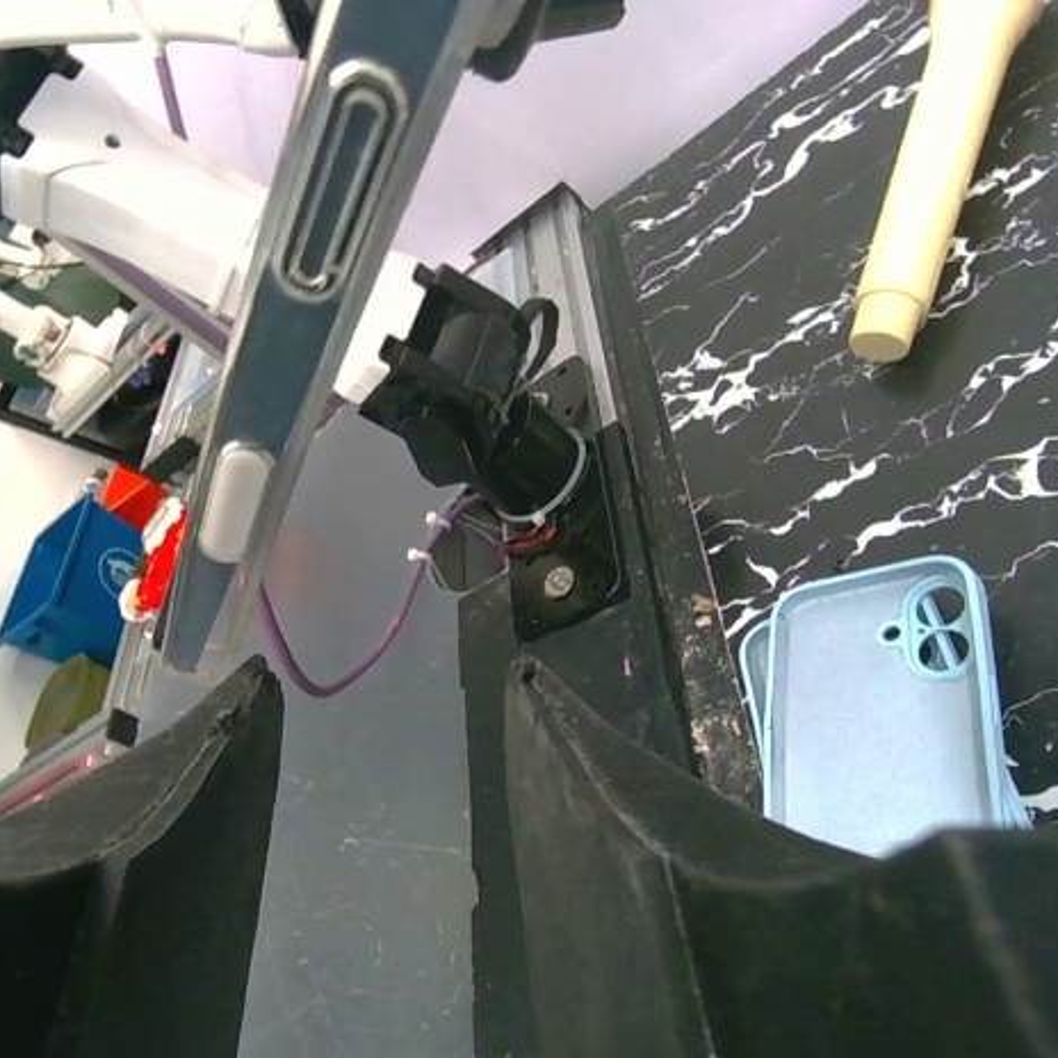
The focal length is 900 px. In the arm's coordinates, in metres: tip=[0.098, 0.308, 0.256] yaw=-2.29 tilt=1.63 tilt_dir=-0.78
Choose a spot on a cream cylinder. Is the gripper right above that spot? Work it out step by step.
Cream cylinder: pixel (908, 222)
Spot straight below the gripper: (935, 1026)
Offset right in the image ≈ 0.130 m (measured parallel to the ground, though from here the point appears left of the landing spot)
Offset up in the image ≈ 0.298 m
Image right, in the arm's axes = (cos(yaw), sin(yaw)) = (cos(-2.29), sin(-2.29)) = (-0.659, -0.752)
Image up, in the arm's axes = (-sin(yaw), cos(yaw)) = (0.752, -0.659)
Move = offset right × image right + offset up × image up = 0.130 × (-0.659, -0.752) + 0.298 × (0.752, -0.659) = (0.138, -0.294) m
New position = tip + move = (0.098, 0.308) + (0.138, -0.294) = (0.236, 0.014) m
Length of the move = √(0.138² + (-0.294)²) = 0.325 m
Lined up (within 0.02 m)? 0.325 ≥ 0.02, so no
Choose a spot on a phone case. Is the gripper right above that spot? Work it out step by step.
Phone case: pixel (883, 712)
Spot straight below the gripper: (935, 1026)
Offset right in the image ≈ 0.027 m (measured parallel to the ground, though from here the point appears left of the landing spot)
Offset up in the image ≈ 0.093 m
Image right, in the arm's axes = (cos(yaw), sin(yaw)) = (cos(-2.29), sin(-2.29)) = (-0.659, -0.752)
Image up, in the arm's axes = (-sin(yaw), cos(yaw)) = (0.752, -0.659)
Move = offset right × image right + offset up × image up = 0.027 × (-0.659, -0.752) + 0.093 × (0.752, -0.659) = (0.052, -0.082) m
New position = tip + move = (0.098, 0.308) + (0.052, -0.082) = (0.150, 0.226) m
Length of the move = √(0.052² + (-0.082)²) = 0.097 m
Lined up (within 0.02 m)? 0.097 ≥ 0.02, so no
